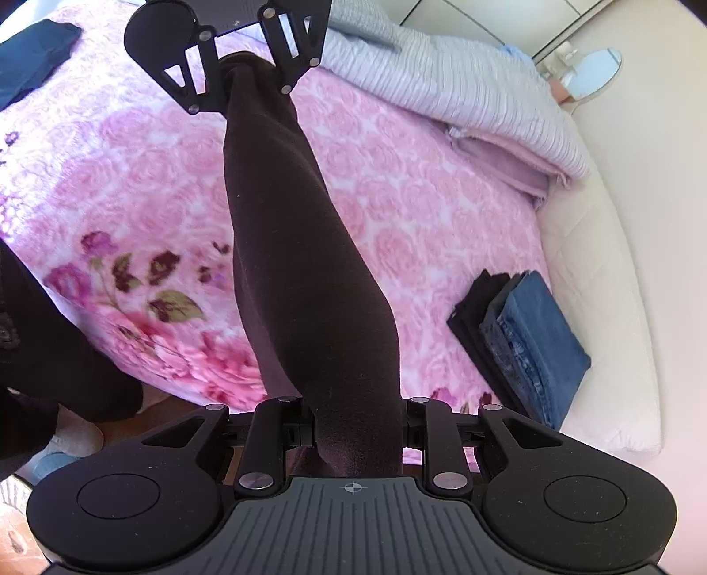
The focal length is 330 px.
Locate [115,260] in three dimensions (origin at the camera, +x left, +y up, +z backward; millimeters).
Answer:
(332, 67, -391)

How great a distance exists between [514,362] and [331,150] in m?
0.585

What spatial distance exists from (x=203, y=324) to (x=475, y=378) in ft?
1.683

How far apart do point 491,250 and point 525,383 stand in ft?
1.276

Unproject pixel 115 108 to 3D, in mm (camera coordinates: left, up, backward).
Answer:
(463, 400, -453)

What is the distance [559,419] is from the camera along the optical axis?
0.574 metres

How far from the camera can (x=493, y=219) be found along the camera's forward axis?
2.899 ft

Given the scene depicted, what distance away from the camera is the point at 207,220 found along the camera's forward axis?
474mm

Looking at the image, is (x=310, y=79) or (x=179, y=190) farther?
(x=310, y=79)

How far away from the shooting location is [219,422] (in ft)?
0.263

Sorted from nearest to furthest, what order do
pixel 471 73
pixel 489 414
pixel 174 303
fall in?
pixel 489 414 → pixel 174 303 → pixel 471 73

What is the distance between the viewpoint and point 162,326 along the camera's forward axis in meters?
0.409

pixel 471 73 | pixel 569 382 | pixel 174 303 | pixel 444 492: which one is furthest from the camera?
pixel 471 73

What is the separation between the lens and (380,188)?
69.7 centimetres

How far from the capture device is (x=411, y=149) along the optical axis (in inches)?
32.32

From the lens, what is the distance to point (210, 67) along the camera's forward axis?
16.2 centimetres

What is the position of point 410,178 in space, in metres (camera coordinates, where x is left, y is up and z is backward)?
(-0.161, 0.318, -0.764)

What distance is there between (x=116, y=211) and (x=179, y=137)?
7.70 inches

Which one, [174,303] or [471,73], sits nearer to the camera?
[174,303]

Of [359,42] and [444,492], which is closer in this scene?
[444,492]

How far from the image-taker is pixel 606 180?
86.8cm

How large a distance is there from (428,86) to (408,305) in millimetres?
662

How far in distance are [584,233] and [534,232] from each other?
0.193 metres
